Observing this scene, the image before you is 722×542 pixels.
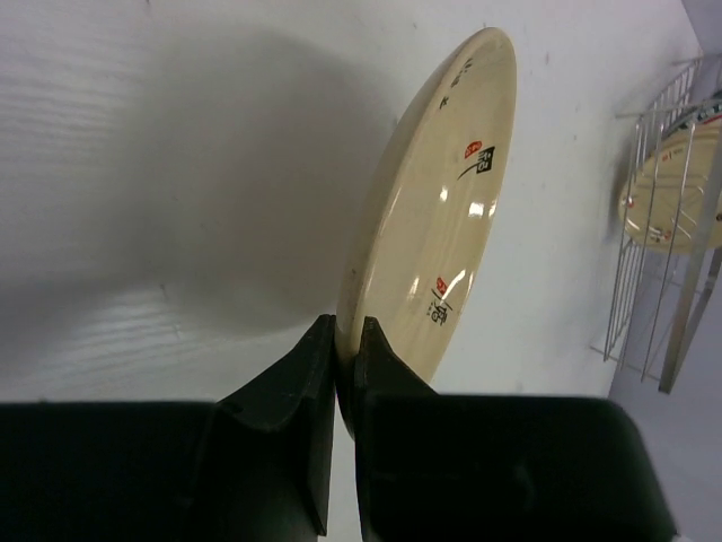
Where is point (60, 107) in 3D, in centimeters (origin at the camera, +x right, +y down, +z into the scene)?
(-8.6, -4.8, 12.3)

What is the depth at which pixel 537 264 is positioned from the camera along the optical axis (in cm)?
42.5

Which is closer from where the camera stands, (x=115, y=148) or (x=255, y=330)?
(x=115, y=148)

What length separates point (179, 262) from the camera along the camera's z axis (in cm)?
16.2

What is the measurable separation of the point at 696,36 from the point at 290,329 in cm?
78.9

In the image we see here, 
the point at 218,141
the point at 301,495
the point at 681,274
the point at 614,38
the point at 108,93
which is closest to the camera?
the point at 301,495

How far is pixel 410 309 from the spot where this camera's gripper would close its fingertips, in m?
0.053

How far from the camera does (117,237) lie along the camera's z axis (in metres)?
0.144

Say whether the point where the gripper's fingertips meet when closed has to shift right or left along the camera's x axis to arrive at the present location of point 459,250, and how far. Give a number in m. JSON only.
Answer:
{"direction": "right", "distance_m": 0.052}

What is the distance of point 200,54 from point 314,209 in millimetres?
77

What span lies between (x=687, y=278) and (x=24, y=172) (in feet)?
1.925

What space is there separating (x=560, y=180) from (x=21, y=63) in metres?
0.403

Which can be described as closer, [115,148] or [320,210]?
[115,148]

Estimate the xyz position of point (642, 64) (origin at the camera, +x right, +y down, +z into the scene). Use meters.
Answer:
(0.321, -0.245, 0.503)

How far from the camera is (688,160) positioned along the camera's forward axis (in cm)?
53.7

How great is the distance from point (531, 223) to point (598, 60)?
169 mm

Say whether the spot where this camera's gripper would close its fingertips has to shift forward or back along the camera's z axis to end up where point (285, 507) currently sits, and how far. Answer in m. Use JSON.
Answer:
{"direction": "back", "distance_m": 0.084}

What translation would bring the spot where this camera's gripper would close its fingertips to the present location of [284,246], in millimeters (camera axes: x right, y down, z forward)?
(-29, -30, 45)

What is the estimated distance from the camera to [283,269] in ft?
0.649

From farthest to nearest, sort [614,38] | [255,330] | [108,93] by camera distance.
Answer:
[614,38] > [255,330] > [108,93]

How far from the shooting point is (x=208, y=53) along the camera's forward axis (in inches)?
5.86

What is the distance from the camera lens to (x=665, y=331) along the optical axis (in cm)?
86.6

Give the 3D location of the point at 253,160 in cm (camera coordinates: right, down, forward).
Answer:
(-4.3, -4.5, 17.2)

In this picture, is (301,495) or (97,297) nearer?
(301,495)

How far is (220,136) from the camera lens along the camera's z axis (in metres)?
0.160

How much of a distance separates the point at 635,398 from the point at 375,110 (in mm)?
956

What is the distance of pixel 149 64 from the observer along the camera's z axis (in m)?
0.137
